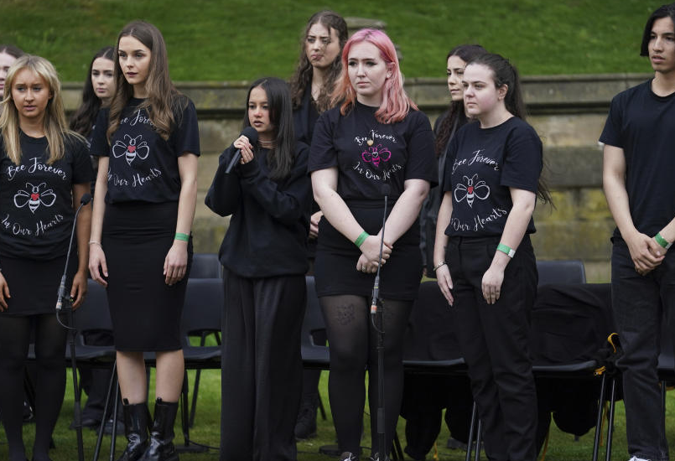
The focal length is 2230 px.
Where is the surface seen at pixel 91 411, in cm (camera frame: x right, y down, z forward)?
(-153, 113, 1389)

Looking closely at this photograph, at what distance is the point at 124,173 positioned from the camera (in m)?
10.8

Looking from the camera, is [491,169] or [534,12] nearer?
[491,169]

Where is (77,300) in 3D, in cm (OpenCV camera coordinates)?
(-131, 35, 1125)

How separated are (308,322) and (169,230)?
1890 mm

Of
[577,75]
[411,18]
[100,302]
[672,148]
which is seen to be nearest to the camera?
[672,148]

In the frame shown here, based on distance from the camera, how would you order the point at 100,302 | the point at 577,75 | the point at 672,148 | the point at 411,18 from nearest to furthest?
the point at 672,148 → the point at 100,302 → the point at 577,75 → the point at 411,18

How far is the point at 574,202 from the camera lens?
2213 cm

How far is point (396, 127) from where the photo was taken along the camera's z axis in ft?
33.6

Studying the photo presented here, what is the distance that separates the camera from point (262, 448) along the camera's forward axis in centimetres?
1030

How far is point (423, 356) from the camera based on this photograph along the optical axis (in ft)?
37.4

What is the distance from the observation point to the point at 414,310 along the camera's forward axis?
11.6 metres

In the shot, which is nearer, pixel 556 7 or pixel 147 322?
pixel 147 322

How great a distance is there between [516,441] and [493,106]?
4.97 feet

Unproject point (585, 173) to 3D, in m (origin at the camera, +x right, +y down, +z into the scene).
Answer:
(2.44, -0.56, 21.92)

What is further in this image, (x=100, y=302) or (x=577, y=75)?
(x=577, y=75)

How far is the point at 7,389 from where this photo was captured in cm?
1104

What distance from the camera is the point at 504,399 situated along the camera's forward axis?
32.5 ft

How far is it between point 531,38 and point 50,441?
19.8 meters

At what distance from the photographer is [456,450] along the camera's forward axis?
41.6ft

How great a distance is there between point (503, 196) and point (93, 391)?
494 centimetres

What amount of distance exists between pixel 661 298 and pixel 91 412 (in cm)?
522

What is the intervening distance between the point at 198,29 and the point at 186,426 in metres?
18.3
